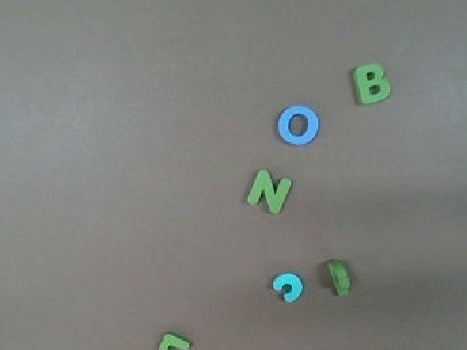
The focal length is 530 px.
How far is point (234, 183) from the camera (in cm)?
45.8
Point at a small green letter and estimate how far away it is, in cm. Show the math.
Position in the image: (371, 84)
Opposite edges: (366, 64), (377, 102)
Size in the image = sqrt((377 - 366)**2 + (102 - 64)**2) = 40 px
Real size ~ 3.2 cm
Distance = focal length * real size / size in the image = 530 * 3.2 / 40 = 42.4 cm
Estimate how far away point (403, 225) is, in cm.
46.1
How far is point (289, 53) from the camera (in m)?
0.440
